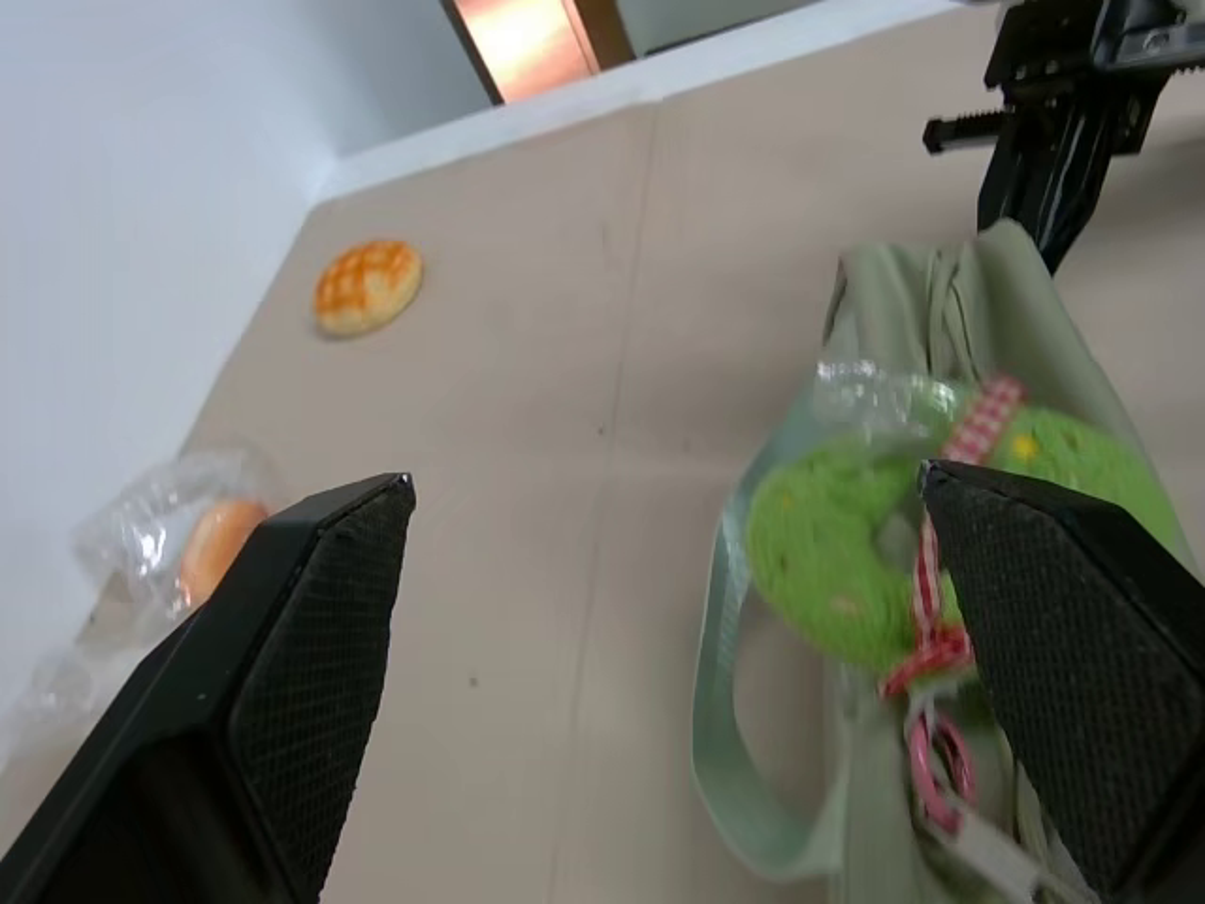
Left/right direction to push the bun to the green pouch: right.
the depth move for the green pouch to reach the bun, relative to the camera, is farther
